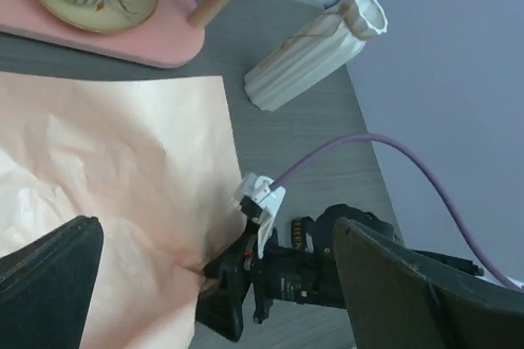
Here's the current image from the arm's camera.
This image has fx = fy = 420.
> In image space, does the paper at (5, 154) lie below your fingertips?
No.
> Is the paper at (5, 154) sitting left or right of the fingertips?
Going by the photo, left.
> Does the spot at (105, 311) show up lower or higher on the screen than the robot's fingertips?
In the picture, the spot at (105, 311) appears lower than the robot's fingertips.
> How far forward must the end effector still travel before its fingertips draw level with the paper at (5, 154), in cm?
Looks like 22.5 cm.
